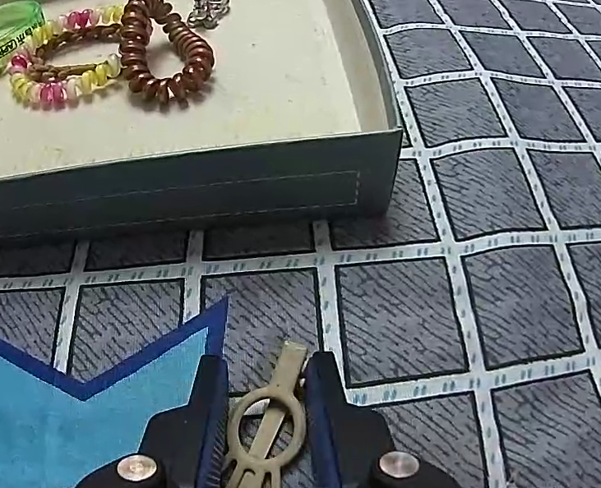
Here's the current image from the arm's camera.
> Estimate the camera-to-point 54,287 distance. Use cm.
14.8
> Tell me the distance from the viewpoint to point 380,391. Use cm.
12.7
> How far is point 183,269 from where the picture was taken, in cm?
15.0
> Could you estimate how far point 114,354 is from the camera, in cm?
13.5
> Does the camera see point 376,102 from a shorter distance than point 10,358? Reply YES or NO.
NO
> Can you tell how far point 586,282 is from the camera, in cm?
14.4
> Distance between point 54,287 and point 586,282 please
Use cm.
17.1
